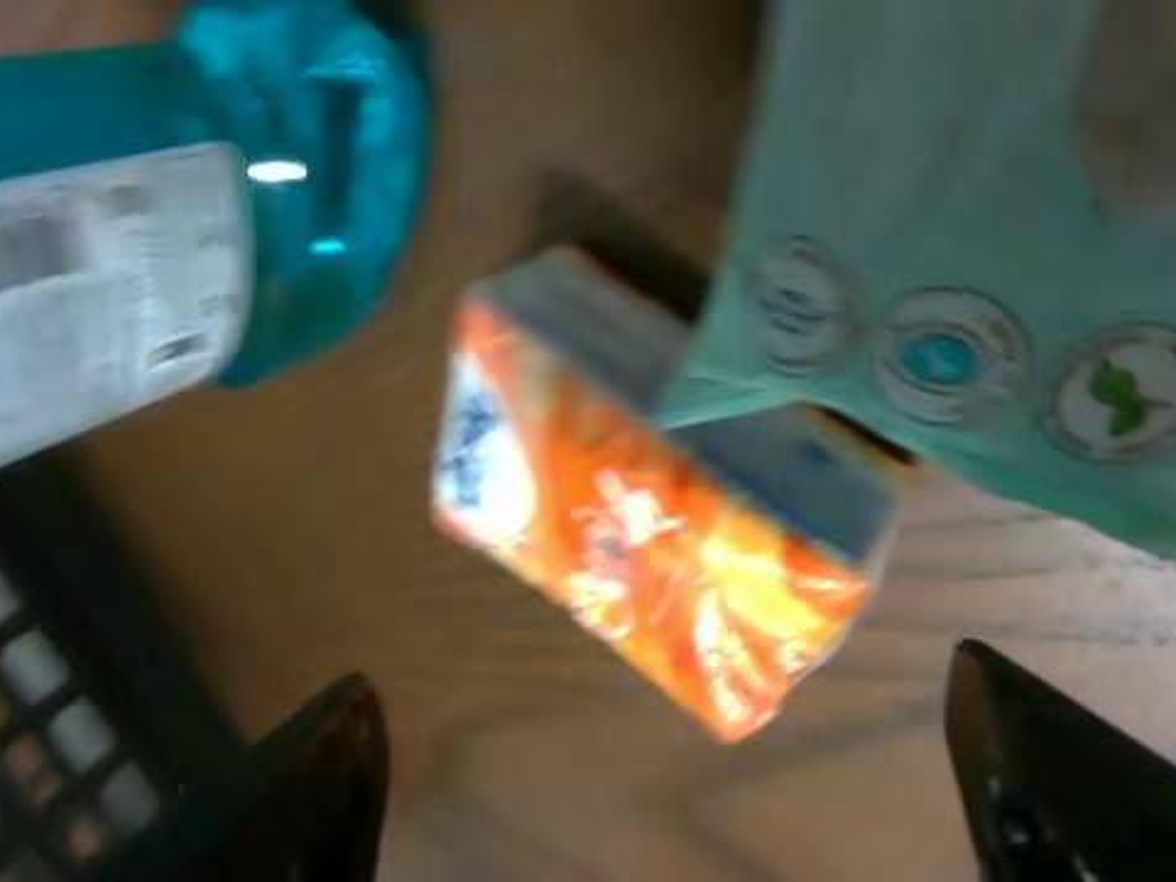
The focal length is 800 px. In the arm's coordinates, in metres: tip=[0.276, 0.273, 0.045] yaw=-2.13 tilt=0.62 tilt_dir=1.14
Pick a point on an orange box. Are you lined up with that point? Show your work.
Orange box: at (662, 513)
Going straight down, the gripper lands at: (752, 607)
Gap right in the image ≈ -0.015 m
Gap up in the image ≈ 0.011 m
Image right, in the arm's axes = (cos(yaw), sin(yaw)) = (cos(-2.13), sin(-2.13)) = (-0.531, -0.848)
Image up, in the arm's axes = (-sin(yaw), cos(yaw)) = (0.848, -0.531)
Move = gap right × image right + gap up × image up = -0.015 × (-0.531, -0.848) + 0.011 × (0.848, -0.531) = (0.017, 0.007) m
Goal = tip + move = (0.276, 0.273) + (0.017, 0.007) = (0.293, 0.280) m
Length of the move = √(0.017² + 0.007²) = 0.018 m
Lined up (within 0.02 m)? 0.018 < 0.02, so yes
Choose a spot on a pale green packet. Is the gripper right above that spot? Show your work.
Pale green packet: at (1042, 246)
Going straight down, the gripper lands at: (752, 607)
Gap right in the image ≈ 0.027 m
Gap up in the image ≈ 0.058 m
Image right, in the arm's axes = (cos(yaw), sin(yaw)) = (cos(-2.13), sin(-2.13)) = (-0.531, -0.848)
Image up, in the arm's axes = (-sin(yaw), cos(yaw)) = (0.848, -0.531)
Move = gap right × image right + gap up × image up = 0.027 × (-0.531, -0.848) + 0.058 × (0.848, -0.531) = (0.035, -0.054) m
Goal = tip + move = (0.276, 0.273) + (0.035, -0.054) = (0.311, 0.219) m
Length of the move = √(0.035² + (-0.054)²) = 0.064 m
Lined up (within 0.02 m)? 0.064 ≥ 0.02, so no
